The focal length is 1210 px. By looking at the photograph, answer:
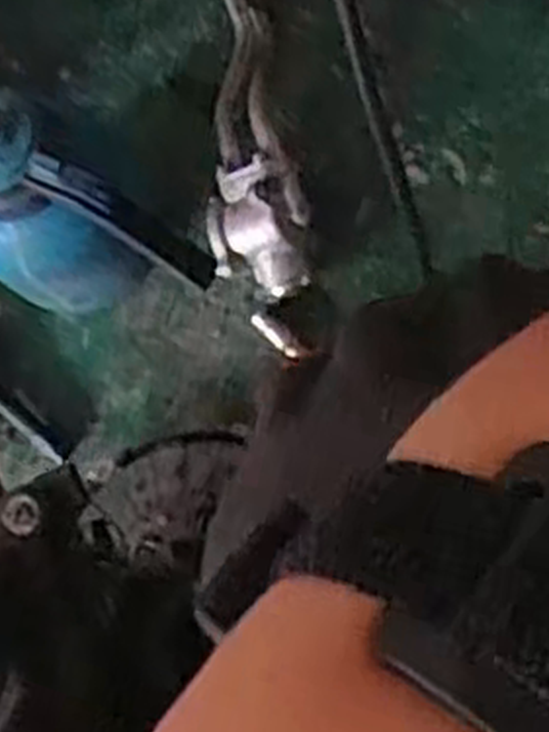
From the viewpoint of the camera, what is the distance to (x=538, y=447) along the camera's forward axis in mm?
154

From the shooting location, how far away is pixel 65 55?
42.64 inches

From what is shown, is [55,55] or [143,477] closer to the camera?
[143,477]

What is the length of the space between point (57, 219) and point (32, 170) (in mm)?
54

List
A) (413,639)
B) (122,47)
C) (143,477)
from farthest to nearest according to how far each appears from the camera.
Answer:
(122,47)
(143,477)
(413,639)

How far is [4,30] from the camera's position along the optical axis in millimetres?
1080

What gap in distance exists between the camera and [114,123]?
1108mm

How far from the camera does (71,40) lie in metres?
1.076

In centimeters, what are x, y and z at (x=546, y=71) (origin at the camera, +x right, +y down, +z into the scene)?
(25.4, -27.6, 110.4)

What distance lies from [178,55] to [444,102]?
24.2cm

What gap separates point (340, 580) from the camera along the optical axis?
0.157 meters

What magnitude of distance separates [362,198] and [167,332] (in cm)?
20.2

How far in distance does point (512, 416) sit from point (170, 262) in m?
0.696

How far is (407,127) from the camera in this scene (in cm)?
105.7

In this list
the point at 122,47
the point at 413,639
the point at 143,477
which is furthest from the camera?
the point at 122,47

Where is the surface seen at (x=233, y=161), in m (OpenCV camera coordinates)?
(-0.033, -0.166, 0.981)

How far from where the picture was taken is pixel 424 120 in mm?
1075

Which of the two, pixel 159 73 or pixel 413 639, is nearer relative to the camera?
pixel 413 639

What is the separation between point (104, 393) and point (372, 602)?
90.8cm

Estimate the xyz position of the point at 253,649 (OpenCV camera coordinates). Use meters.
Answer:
(-0.002, 0.035, 0.155)

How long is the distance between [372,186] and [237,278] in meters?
0.139

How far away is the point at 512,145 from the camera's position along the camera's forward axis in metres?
1.089

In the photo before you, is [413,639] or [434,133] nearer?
[413,639]
